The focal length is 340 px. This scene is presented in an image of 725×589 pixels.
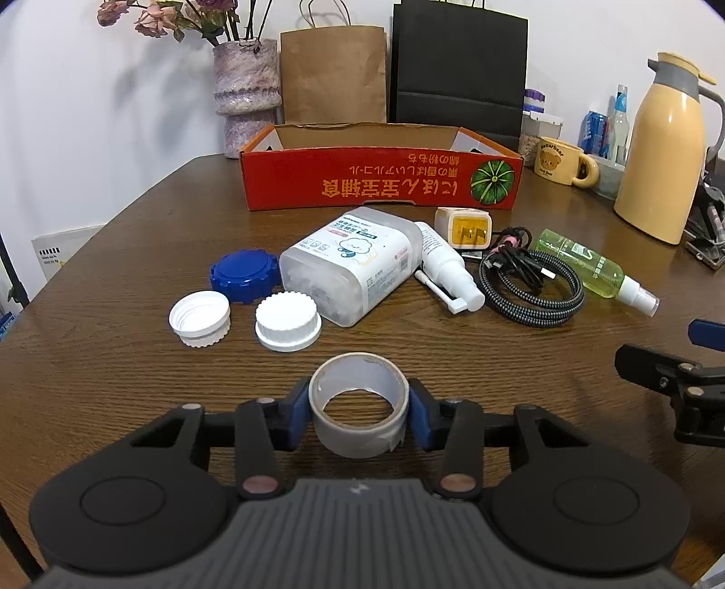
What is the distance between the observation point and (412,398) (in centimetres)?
12.8

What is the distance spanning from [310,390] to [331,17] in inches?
28.52

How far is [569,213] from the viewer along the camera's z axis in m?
0.407

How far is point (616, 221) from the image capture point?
0.412 m

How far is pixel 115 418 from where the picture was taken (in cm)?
14.5

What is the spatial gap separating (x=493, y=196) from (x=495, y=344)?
0.243m

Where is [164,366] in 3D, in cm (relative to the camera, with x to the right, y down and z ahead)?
(-12.0, 3.9, 18.0)

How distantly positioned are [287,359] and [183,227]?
0.807 feet

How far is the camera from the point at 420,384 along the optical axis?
0.136 metres

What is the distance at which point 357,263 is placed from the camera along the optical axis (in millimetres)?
195

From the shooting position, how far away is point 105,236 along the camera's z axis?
334 mm

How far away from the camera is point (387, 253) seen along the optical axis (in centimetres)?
20.8

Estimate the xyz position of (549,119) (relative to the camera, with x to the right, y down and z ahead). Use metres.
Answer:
(0.387, -0.374, 0.538)

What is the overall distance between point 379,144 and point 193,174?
0.331 m

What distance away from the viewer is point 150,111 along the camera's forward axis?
591 mm

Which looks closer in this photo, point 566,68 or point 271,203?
point 271,203

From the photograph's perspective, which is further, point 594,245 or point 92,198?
point 92,198

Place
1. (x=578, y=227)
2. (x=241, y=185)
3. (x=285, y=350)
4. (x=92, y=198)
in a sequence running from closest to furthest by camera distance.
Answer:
(x=285, y=350)
(x=578, y=227)
(x=241, y=185)
(x=92, y=198)

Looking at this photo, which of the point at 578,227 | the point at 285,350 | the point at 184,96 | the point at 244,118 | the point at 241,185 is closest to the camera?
the point at 285,350

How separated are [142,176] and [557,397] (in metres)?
0.931

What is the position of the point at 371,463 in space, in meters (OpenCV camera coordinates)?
(0.005, 0.072, 0.140)

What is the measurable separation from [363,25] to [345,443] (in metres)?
0.739

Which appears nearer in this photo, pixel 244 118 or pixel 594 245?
pixel 594 245
